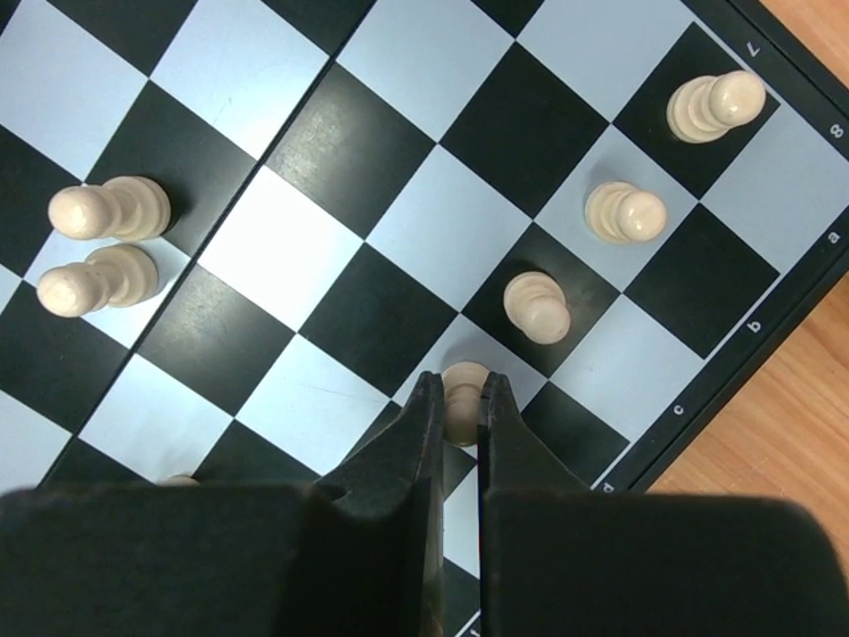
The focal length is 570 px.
<question>Length of the cream turned-wood pawn near (120, 209) (longest side)?
A: 2.6 cm
B: 1.4 cm</question>
<answer>A</answer>
